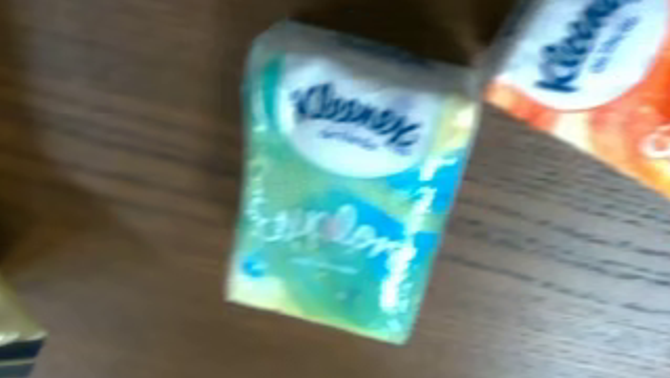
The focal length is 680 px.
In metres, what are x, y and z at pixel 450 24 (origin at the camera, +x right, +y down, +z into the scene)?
(0.029, -0.041, 0.172)

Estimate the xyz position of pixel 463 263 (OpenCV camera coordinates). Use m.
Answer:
(0.039, 0.023, 0.205)

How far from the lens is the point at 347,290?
0.18 metres

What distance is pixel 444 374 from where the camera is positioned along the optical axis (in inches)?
8.96

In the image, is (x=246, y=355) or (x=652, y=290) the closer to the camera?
(x=652, y=290)

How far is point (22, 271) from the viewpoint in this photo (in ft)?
0.77

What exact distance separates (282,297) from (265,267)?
0.01 meters

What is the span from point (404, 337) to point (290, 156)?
0.199 feet

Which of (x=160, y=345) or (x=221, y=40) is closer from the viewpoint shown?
(x=221, y=40)

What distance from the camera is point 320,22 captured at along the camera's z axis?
0.581 ft

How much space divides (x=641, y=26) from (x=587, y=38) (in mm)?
11

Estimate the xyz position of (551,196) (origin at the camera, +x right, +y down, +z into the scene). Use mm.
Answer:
(61, 2, 189)

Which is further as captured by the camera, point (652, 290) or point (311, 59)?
point (652, 290)

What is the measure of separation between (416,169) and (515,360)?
0.312 ft

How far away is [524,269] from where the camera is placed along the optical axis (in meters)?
0.20

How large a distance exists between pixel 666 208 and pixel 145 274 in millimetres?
162

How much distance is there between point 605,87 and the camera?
5.56 inches

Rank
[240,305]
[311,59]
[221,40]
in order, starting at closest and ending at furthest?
[311,59], [221,40], [240,305]

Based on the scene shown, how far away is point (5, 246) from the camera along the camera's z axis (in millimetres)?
232

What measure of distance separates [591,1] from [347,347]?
139mm

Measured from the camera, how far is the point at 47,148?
0.21 meters

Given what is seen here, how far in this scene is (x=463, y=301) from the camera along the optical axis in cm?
21.2

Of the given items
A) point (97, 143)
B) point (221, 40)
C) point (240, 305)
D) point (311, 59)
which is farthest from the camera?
point (240, 305)
